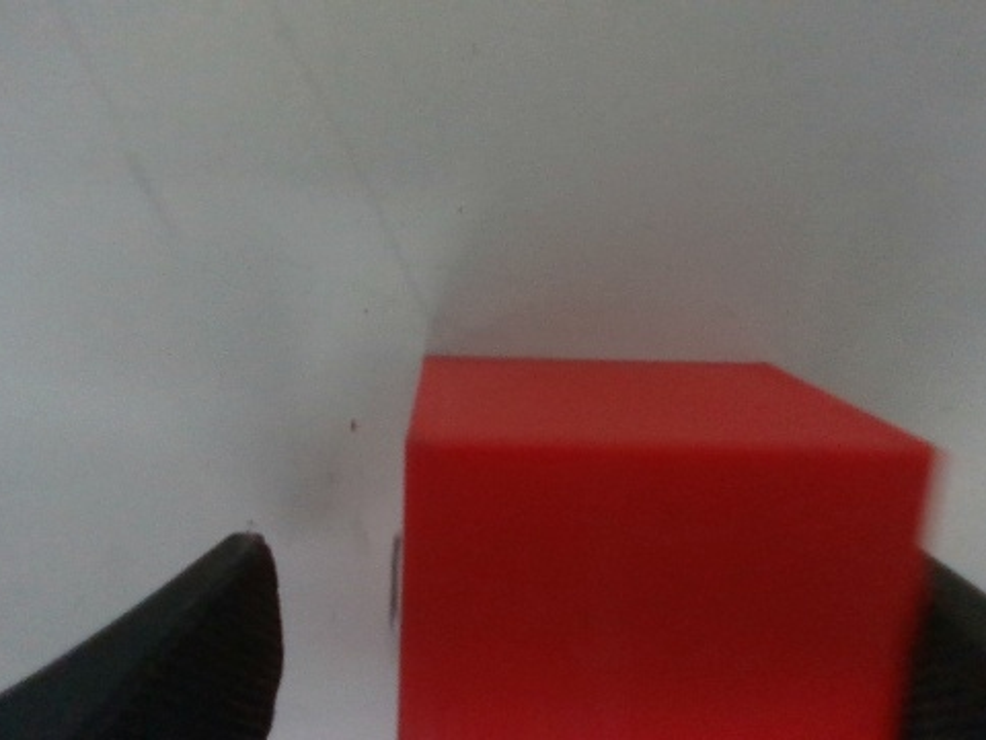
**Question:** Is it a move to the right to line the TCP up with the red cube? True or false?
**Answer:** true

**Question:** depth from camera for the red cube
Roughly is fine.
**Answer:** about 4 inches

